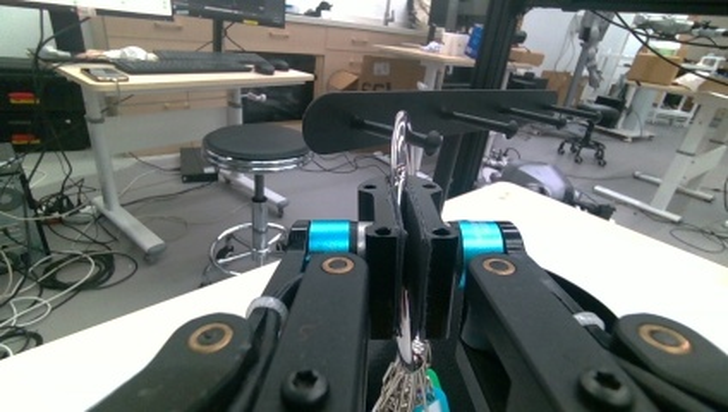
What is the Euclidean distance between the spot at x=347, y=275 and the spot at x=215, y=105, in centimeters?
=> Around 185.3 cm, point to point.
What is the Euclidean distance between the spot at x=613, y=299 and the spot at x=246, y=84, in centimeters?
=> Around 127.6 cm, point to point.
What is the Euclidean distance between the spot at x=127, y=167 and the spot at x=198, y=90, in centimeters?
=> Around 114.6 cm, point to point.
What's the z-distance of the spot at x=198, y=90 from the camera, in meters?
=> I'd say 1.177 m.
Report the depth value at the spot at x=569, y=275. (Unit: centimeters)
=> Estimated at 40.9 cm.
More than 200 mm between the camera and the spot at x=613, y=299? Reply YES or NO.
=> YES
